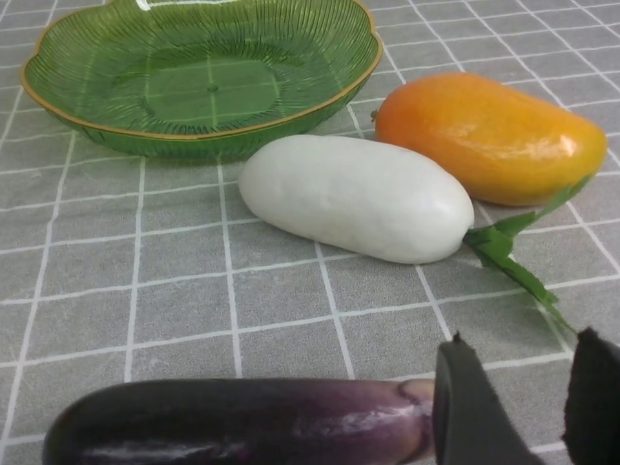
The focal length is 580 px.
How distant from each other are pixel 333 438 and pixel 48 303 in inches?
6.74

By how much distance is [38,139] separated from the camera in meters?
0.394

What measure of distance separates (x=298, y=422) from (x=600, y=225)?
0.703 feet

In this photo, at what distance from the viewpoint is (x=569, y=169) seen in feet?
0.981

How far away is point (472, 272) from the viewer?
292 mm

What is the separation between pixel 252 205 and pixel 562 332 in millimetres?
160

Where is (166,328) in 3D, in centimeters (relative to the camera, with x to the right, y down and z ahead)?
(-6.7, 4.5, 27.0)

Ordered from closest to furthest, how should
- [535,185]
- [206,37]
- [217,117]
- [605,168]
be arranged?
1. [535,185]
2. [605,168]
3. [217,117]
4. [206,37]

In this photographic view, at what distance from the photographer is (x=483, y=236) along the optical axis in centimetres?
29.0

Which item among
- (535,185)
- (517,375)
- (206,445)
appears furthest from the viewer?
(535,185)

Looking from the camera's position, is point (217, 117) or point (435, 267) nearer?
point (435, 267)

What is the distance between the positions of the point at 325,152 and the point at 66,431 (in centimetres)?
17.1

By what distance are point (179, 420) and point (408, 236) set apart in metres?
0.142

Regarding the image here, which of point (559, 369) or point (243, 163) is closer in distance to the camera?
point (559, 369)

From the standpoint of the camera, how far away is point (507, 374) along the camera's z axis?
248 millimetres

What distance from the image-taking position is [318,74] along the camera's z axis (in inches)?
17.49

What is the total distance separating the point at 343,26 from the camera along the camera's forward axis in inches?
17.70

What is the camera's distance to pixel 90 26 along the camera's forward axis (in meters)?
0.453

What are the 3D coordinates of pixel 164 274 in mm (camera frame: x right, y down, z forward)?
(-74, 22, 297)

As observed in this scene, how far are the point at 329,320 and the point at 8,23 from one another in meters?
0.461

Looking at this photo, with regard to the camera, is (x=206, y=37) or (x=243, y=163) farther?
(x=206, y=37)

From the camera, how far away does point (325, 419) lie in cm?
18.6

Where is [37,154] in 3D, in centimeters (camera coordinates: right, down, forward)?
(-17.8, -5.1, 38.1)
